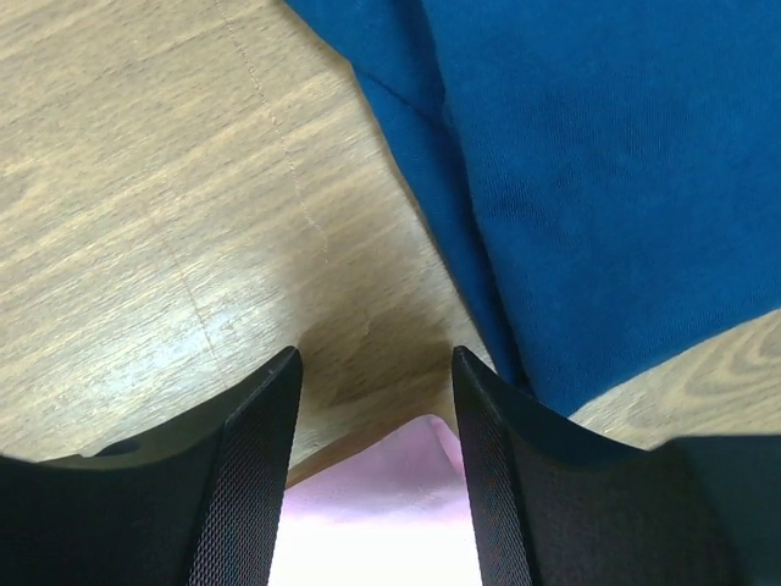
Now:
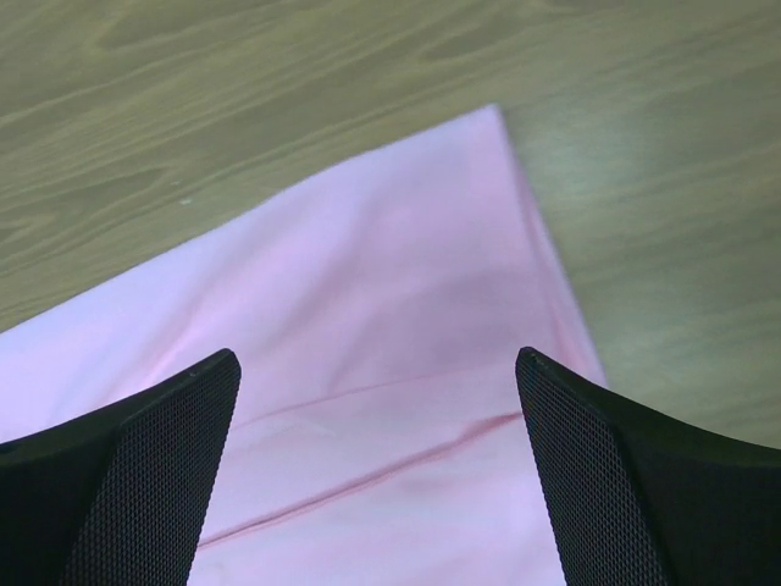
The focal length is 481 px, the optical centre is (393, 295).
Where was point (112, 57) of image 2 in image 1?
out of view
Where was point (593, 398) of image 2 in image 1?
on the gripper
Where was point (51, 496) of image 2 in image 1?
on the gripper
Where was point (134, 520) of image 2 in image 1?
on the gripper
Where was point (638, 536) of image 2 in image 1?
on the gripper
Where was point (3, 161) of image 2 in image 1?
out of view
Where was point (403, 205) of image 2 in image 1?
out of view
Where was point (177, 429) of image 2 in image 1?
on the gripper
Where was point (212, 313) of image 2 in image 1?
out of view
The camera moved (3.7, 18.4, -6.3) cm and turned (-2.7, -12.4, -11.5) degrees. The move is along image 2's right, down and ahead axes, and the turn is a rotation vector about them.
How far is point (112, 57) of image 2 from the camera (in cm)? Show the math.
In image 1: out of view, so can't triangulate
Depth by eye ≈ 24.9 cm
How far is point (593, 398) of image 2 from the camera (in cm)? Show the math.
In image 1: it moves with the camera, so can't triangulate
Depth by eye ≈ 9.9 cm
